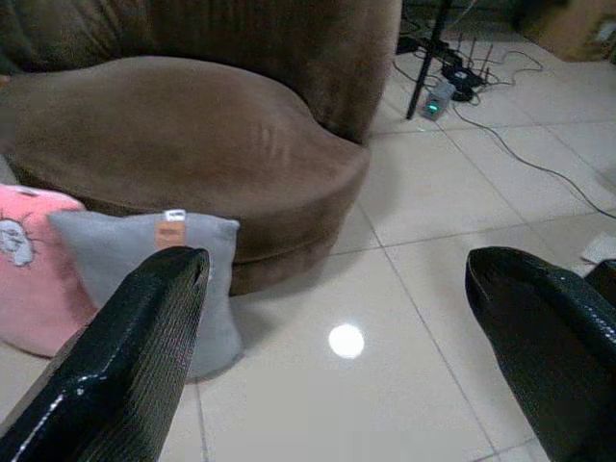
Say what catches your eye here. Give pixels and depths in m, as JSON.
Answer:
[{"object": "grey pillow", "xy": [218, 320], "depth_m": 0.720}]

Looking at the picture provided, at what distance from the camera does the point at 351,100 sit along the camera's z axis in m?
0.779

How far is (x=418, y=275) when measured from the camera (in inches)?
42.08

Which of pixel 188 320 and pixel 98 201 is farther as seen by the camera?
pixel 98 201

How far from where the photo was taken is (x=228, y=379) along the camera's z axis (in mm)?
818

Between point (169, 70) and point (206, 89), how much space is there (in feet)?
0.428

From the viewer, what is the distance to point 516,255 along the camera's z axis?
86 mm

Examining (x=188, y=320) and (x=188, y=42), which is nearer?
(x=188, y=320)

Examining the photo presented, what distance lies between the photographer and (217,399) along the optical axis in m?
0.788

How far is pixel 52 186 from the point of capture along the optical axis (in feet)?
2.159

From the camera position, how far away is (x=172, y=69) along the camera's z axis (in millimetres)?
905

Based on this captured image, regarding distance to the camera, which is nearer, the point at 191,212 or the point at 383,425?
the point at 191,212

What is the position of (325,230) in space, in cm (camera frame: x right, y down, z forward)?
(4.4, 0.6, 85.1)

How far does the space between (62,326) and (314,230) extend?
0.508 m

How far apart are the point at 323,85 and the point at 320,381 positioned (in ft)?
2.059

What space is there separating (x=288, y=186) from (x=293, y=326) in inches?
14.37

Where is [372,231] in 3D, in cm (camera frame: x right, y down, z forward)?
(20.1, 1.0, 116.5)

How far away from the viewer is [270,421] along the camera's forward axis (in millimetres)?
775
